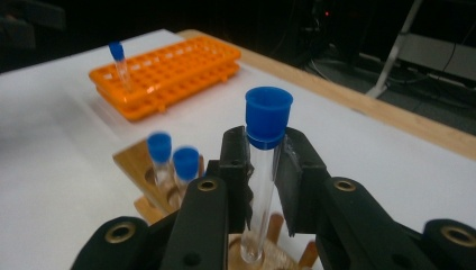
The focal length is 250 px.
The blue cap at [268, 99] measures 1.2 cm across.
